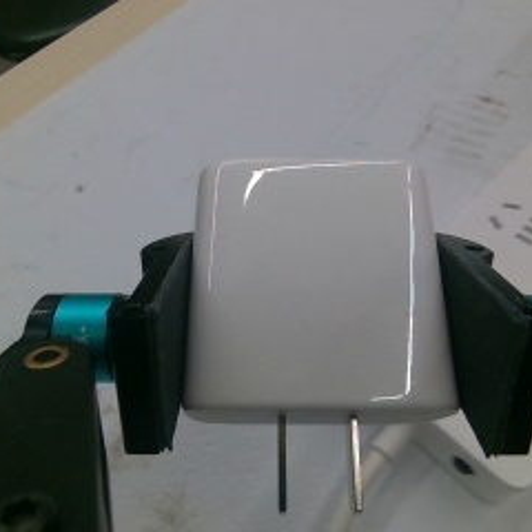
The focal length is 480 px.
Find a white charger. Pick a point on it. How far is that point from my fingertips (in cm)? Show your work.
Where the fingertips would meet: pixel (311, 293), depth ≈ 11.2 cm
White charger: pixel (318, 349), depth ≈ 9.1 cm
Ahead = object depth − fingertip depth = 9.1 − 11.2 = -2.1 cm
Right of the fingertips ≈ -0.1 cm
Down from the fingertips ≈ 0.9 cm
Straight-line distance = √(ahead² + right² + down²) = √((-2.1)² + (-0.1)² + 0.9²) = 2.3 cm
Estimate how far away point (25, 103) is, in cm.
35.7
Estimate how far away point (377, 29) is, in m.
0.384
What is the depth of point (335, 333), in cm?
9.1
